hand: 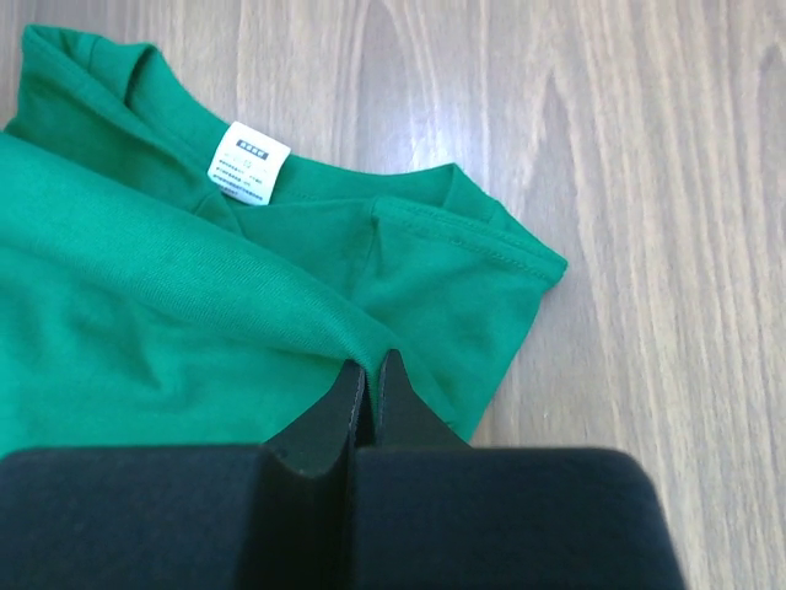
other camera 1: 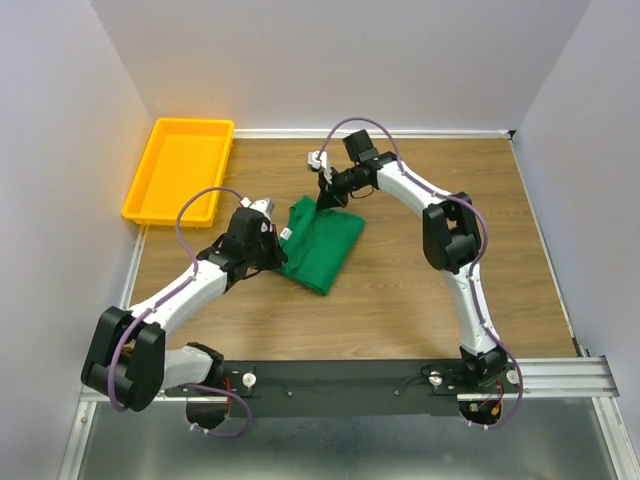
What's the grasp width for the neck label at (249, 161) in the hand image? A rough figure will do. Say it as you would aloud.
Twenty-nine millimetres.
